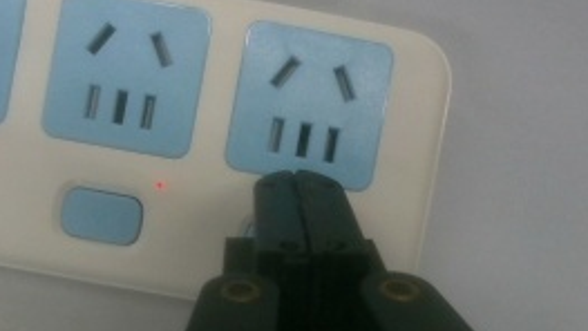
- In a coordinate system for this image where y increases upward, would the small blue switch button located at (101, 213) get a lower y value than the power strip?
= yes
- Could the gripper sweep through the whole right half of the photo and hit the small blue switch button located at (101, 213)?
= no
